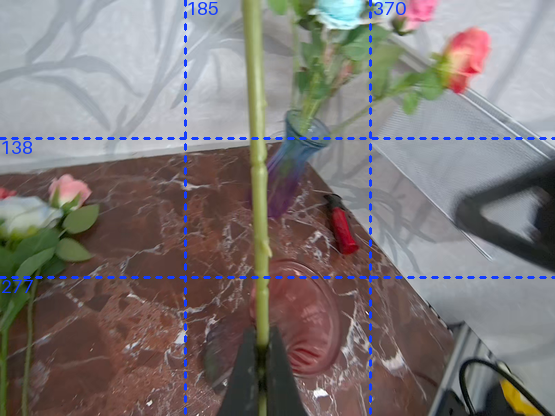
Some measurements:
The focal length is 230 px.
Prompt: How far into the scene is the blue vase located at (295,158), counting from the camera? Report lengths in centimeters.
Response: 46.6cm

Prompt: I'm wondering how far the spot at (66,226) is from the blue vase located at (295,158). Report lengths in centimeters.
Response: 40.5cm

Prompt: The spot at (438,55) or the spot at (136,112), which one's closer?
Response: the spot at (438,55)

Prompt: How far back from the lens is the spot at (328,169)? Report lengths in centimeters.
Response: 84.5cm

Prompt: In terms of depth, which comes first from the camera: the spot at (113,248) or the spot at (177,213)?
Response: the spot at (113,248)

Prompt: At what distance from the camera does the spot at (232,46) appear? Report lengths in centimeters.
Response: 50.8cm

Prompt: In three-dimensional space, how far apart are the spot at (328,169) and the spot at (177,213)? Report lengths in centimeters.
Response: 55.7cm

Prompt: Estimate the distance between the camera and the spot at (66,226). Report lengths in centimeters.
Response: 34.8cm

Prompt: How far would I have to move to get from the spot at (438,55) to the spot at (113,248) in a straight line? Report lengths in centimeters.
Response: 62.4cm

